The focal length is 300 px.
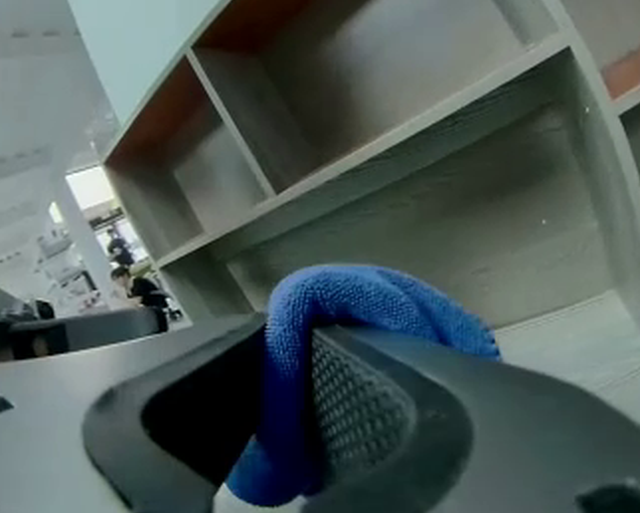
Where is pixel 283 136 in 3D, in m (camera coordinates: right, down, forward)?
(-0.046, -0.152, 0.361)

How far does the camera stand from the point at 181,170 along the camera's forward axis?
546 millimetres

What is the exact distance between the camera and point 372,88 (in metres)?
0.34

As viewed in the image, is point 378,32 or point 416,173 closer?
point 378,32

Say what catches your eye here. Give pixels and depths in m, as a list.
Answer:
- cloth (338, 311): 0.106 m

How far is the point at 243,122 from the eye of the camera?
308 mm

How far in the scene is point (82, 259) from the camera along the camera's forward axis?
3159 millimetres

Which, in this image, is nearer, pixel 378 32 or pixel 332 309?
pixel 332 309

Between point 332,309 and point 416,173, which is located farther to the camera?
point 416,173

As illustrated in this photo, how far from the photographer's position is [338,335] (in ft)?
0.32

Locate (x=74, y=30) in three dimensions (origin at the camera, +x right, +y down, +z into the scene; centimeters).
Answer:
(-191.0, -159.9, 141.0)

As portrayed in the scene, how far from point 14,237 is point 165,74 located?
424.9cm

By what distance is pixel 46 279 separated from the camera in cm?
303.4

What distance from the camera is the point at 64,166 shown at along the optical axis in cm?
296.2

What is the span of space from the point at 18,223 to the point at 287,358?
4507mm

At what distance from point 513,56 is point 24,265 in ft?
15.24

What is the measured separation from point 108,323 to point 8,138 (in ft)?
11.79

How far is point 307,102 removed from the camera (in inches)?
14.88
